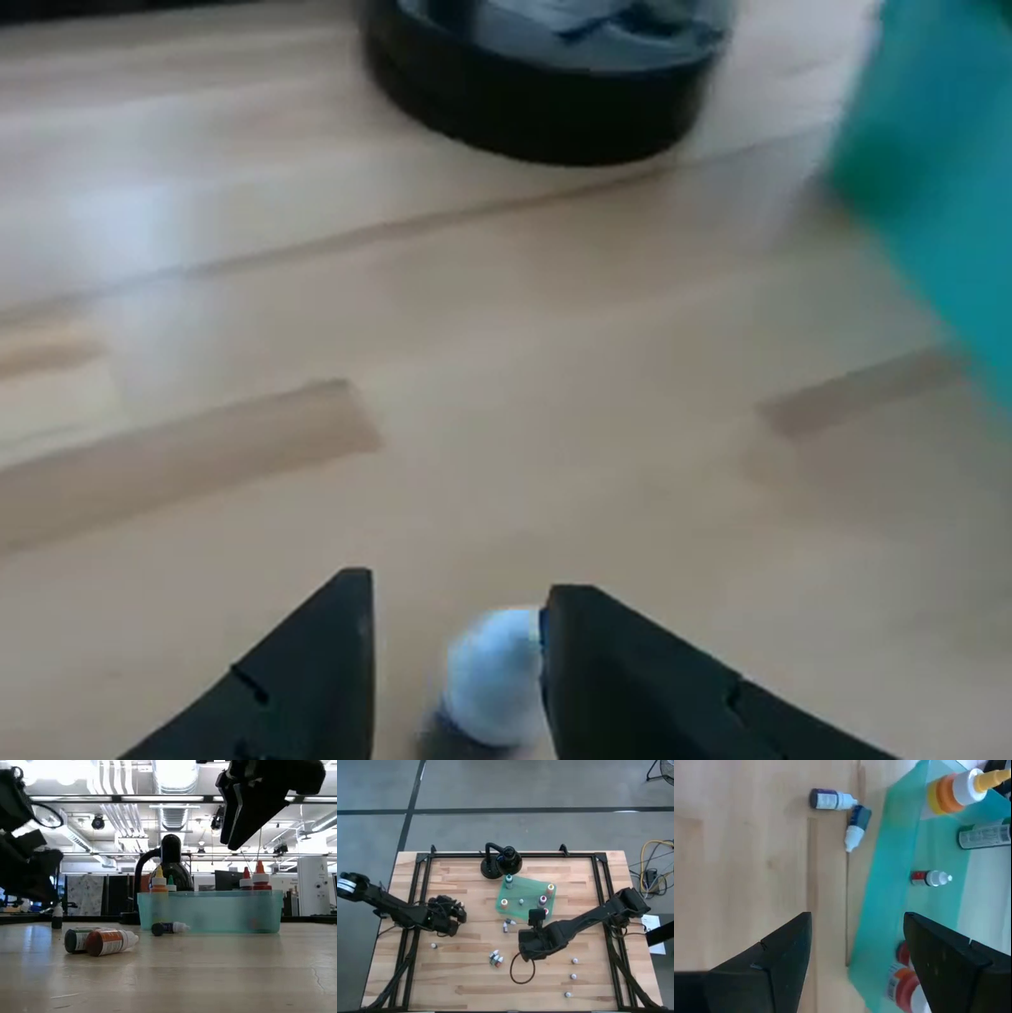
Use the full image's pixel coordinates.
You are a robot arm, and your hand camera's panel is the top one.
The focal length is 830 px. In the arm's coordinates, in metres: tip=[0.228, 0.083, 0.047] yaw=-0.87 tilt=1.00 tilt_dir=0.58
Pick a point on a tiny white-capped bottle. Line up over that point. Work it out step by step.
Tiny white-capped bottle: pixel (482, 702)
Going straight down, the gripper lands at: (394, 738)
Gap right in the picture ≈ 0.011 m
Gap up in the picture ≈ 0.000 m
Picture right, in the arm's axes = (cos(yaw), sin(yaw)) = (cos(-0.87), sin(-0.87)) = (0.645, -0.764)
Picture up, in the arm's axes = (-sin(yaw), cos(yaw)) = (0.764, 0.645)
Move = gap right × picture right + gap up × picture up = 0.011 × (0.645, -0.764) + 0.000 × (0.764, 0.645) = (0.007, -0.008) m
Goal = tip + move = (0.228, 0.083) + (0.007, -0.008) = (0.235, 0.075) m
Length of the move = √(0.007² + (-0.008)²) = 0.011 m
Already lined up (within 0.02 m)? 0.011 < 0.02, so yes
